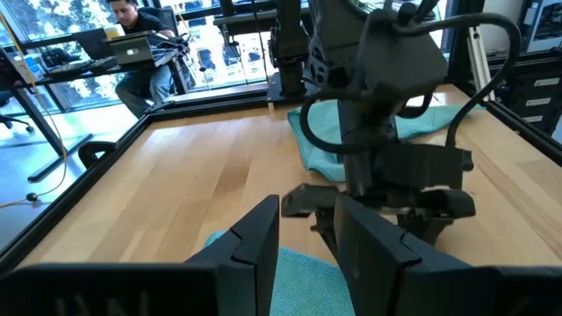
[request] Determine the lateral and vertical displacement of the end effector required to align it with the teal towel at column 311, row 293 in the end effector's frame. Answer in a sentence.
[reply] The in-plane displacement from the gripper axis to the teal towel at column 311, row 293 amounts to 0.6 in to the right and 6.3 in down.
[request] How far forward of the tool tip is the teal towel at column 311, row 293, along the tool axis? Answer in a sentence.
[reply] The axial distance from the jaws to the teal towel at column 311, row 293 is 4.6 in.
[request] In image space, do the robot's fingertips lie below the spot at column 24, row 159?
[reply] Yes.
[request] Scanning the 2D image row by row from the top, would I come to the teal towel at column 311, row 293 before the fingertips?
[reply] No.
